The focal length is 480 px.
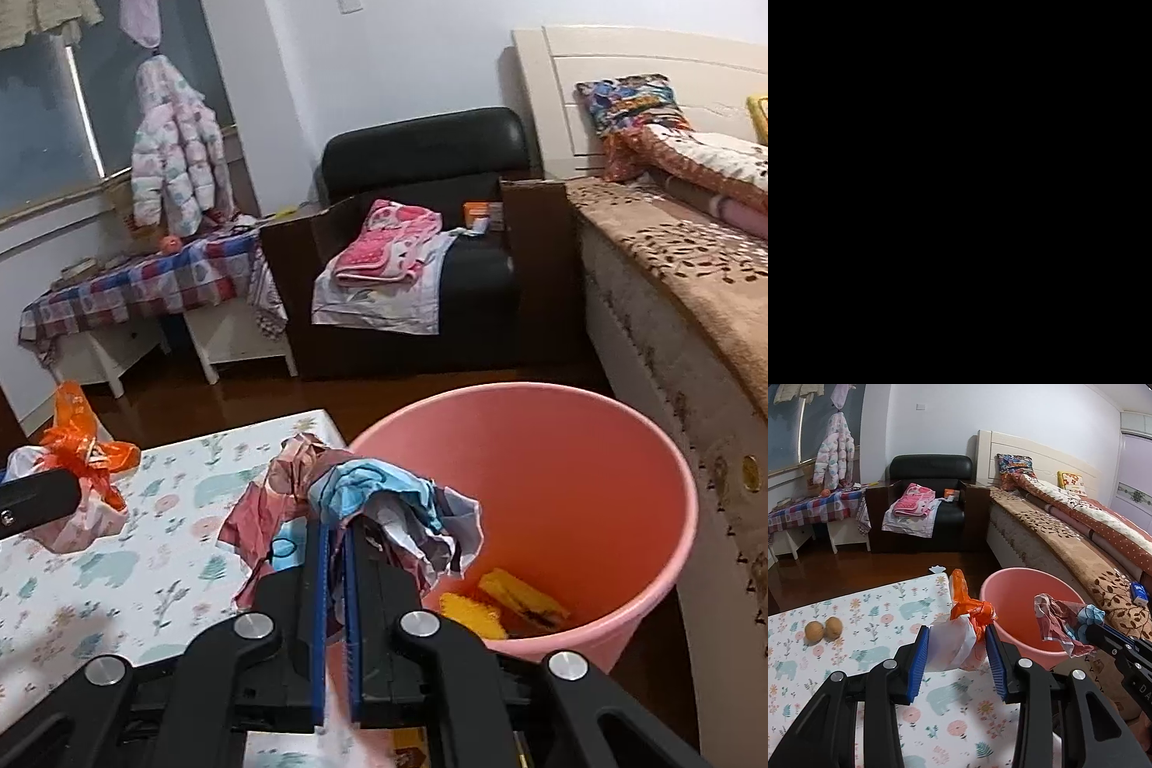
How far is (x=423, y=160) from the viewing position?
163.1 centimetres

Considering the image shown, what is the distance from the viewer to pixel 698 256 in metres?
0.619

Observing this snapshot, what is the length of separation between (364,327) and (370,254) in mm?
219

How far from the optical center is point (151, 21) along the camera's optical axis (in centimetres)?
136.3

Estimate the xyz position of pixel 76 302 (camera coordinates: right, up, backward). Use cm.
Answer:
(-123.9, 34.7, -164.1)

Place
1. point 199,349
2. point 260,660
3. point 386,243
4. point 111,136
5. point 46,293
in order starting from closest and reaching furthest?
point 260,660
point 386,243
point 199,349
point 46,293
point 111,136

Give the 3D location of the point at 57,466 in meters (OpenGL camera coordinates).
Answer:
(-0.129, -0.032, -0.156)

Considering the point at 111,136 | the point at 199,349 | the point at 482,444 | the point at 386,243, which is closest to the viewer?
the point at 482,444

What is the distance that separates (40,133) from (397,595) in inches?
106.71

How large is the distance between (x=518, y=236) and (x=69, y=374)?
1.986 meters

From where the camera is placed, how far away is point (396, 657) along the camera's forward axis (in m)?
0.073

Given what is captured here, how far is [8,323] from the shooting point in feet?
5.394

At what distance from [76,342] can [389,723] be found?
2.188 metres

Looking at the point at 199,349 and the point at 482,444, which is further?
the point at 199,349

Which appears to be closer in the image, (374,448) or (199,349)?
(374,448)

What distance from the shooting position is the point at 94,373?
1863mm

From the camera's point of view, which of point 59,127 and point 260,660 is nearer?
point 260,660

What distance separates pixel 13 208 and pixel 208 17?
1250mm

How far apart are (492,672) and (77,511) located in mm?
162

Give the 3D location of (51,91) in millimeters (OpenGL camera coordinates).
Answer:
(-1698, 1610, -1727)

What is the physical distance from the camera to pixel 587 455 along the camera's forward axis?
324 millimetres

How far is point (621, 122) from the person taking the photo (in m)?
1.343

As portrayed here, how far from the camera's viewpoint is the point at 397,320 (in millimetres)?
1346
